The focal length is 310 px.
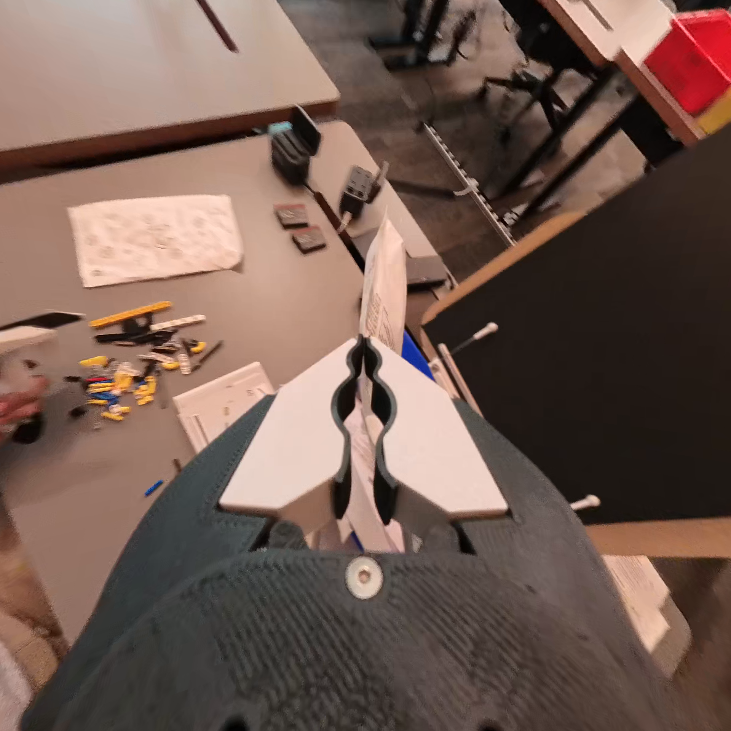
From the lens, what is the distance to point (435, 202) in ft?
5.468

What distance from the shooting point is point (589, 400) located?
0.310 meters

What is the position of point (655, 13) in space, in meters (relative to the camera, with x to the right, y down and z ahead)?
(1.226, -1.487, 1.296)

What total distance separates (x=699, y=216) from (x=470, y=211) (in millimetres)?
1679

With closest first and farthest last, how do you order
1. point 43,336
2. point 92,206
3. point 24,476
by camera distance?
point 43,336
point 24,476
point 92,206

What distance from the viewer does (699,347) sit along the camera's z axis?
0.845 feet

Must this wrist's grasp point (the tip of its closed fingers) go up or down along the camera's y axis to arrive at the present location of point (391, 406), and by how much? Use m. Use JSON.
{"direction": "down", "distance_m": 0.027}

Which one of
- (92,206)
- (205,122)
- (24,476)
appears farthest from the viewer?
(205,122)

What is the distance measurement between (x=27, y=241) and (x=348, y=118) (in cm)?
173.4

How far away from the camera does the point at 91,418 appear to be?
408mm

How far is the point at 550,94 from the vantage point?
1921 millimetres

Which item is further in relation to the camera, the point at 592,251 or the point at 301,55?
the point at 301,55

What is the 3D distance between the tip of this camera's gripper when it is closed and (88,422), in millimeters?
455

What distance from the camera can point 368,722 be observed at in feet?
0.121

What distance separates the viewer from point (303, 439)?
8.0 cm

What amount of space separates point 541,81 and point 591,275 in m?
2.532

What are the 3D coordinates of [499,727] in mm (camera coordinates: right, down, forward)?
(16, 43, 37)

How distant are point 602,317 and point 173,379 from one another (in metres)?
0.534

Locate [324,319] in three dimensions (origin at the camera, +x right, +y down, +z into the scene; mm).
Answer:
(-73, -81, 539)

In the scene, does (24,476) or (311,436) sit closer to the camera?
(311,436)

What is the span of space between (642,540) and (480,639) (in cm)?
39.3

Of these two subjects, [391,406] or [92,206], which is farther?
[92,206]

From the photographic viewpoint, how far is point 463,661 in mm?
41

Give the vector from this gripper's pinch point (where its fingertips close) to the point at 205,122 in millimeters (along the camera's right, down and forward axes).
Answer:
(-292, -429, 407)

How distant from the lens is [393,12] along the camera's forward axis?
205.5 cm

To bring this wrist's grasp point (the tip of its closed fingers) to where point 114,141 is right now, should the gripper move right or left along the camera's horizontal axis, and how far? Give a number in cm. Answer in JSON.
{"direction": "left", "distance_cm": 41.5}

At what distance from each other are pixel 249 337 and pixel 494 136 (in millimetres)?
2268
